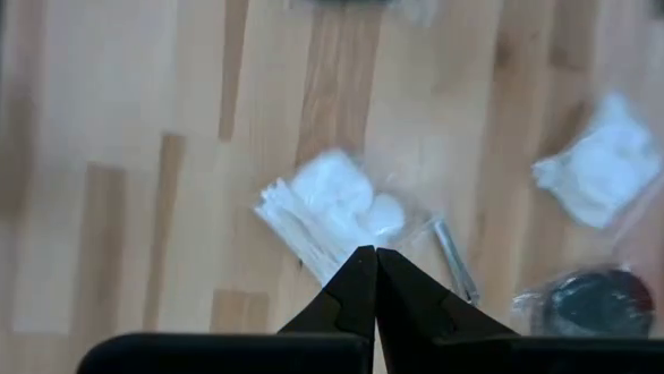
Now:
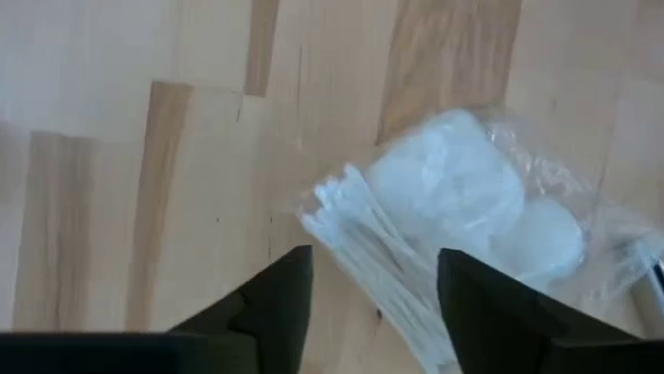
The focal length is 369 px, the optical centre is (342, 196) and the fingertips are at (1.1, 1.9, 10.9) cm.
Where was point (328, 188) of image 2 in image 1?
[268, 192]
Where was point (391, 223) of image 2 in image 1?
[304, 211]
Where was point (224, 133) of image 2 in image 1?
[208, 164]
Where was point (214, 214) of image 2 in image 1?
[203, 210]
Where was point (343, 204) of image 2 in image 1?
[277, 200]
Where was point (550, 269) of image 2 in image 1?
[386, 229]
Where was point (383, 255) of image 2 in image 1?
[300, 228]
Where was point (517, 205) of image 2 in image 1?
[368, 198]
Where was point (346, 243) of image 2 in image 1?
[281, 222]
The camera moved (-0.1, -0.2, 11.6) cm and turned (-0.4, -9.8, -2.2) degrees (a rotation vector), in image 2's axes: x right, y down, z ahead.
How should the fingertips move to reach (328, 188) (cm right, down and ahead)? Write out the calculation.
Match in image 1: (268, 192)
Lens distortion: small
Without the rotation = (268, 192) rotated by (0.4, 9.8, 2.2) degrees = (332, 188)
Disparity in x = 332 - 328 = 4 px, too small to triangulate
Estimated depth: about 12.8 cm
Right of the camera = (x - centre x) * depth / focal length = (328 - 342) * 12.8 / 369 = -0.5 cm
Down from the camera = (y - centre y) * depth / focal length = (188 - 196) * 12.8 / 369 = -0.3 cm
Offset = (right, down, depth) - fingertips = (-0.5, -0.3, 12.8) - (1.1, 1.9, 10.9) = (-1.6, -2.2, 1.9) cm
Between the fingers? no
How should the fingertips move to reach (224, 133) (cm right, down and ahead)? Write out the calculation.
Match in image 1: (208, 164)
Lens distortion: small
Without the rotation = (208, 164) rotated by (0.4, 9.8, 2.2) degrees = (277, 159)
Disparity in x = 277 - 224 = 53 px
Pixels from centre = 277 - 342 = -65 px
Depth = (focal length * move right - pixels from centre * move ahead) / disparity = (369 * (-0.1) - (-65) * 11.6) / 53 = (-36.9 - (-754)) / 53 = 717.1 / 53 = 13.5 cm
Right of the camera = (x - centre x) * depth / focal length = (224 - 342) * 13.5 / 369 = -4.3 cm
Down from the camera = (y - centre y) * depth / focal length = (133 - 196) * 13.5 / 369 = -2.3 cm
Offset = (right, down, depth) - fingertips = (-4.3, -2.3, 13.5) - (1.1, 1.9, 10.9) = (-5.4, -4.2, 2.6) cm
Between the fingers? no
